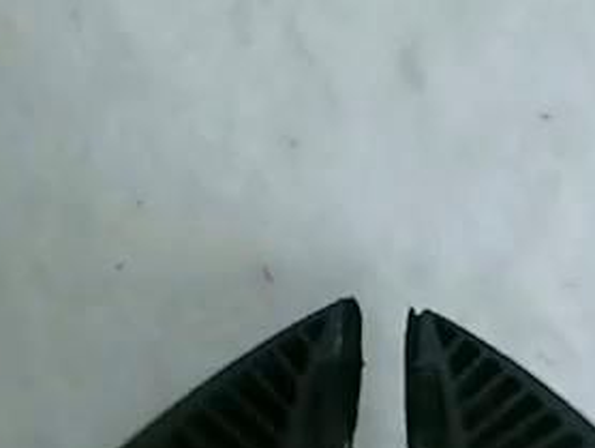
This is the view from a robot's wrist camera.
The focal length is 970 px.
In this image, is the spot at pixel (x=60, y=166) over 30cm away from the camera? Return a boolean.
False
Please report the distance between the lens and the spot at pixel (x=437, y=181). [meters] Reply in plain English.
Relative to the camera, the spot at pixel (x=437, y=181) sits at a depth of 0.176m.
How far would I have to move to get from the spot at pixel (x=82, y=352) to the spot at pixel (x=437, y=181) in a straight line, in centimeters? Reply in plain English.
As the crow flies, the spot at pixel (x=82, y=352) to the spot at pixel (x=437, y=181) is 6.9cm.
